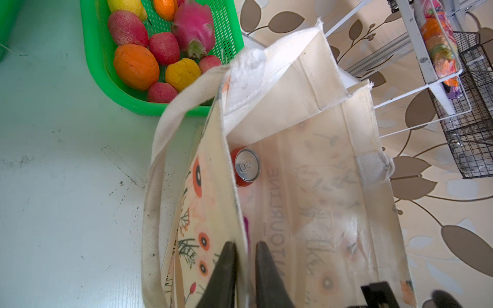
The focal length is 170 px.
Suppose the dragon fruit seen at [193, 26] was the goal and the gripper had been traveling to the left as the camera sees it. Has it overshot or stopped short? stopped short
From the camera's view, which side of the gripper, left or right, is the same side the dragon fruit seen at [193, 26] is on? left
